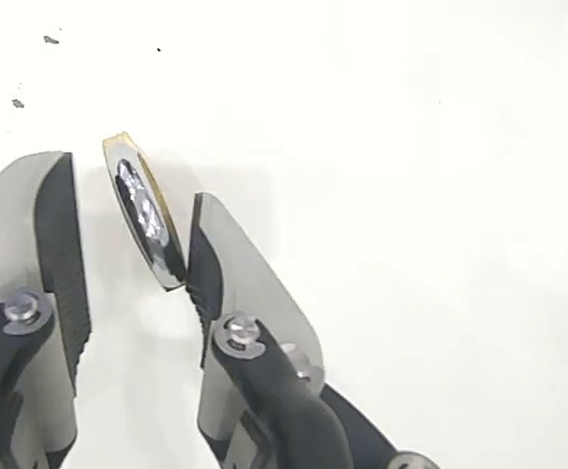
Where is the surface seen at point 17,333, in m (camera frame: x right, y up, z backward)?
(-0.038, -0.015, -0.070)

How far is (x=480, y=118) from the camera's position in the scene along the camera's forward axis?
19.3 centimetres

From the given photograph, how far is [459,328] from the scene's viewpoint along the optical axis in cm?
19.9

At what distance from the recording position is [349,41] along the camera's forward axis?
179mm

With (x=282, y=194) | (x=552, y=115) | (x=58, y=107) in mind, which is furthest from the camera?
(x=552, y=115)

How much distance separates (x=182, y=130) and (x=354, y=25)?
6.6 centimetres

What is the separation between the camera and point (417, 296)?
7.64 inches

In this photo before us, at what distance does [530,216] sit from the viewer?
0.20 m

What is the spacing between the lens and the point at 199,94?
16.9cm

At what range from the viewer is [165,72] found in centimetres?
16.5

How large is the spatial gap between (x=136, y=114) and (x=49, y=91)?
0.03m

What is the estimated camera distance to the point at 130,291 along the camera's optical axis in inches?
6.65

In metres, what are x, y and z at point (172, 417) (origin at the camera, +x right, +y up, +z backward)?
(-0.037, -0.063, -0.177)

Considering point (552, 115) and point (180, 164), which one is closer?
point (180, 164)

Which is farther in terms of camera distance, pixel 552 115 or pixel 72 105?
pixel 552 115

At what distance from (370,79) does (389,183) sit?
0.114 feet

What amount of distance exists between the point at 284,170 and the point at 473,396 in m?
0.10

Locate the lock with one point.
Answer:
(143, 223)
